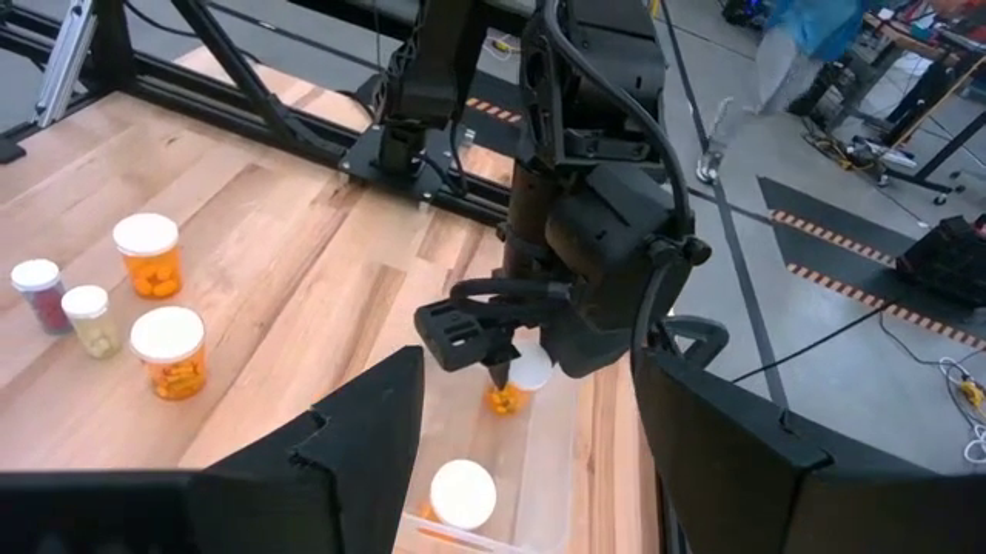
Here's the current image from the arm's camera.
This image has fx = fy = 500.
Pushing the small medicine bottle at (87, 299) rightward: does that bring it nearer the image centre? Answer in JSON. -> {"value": "yes"}
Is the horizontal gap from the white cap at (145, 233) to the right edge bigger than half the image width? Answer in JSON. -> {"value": "yes"}
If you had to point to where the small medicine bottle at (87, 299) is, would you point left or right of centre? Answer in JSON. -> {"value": "left"}
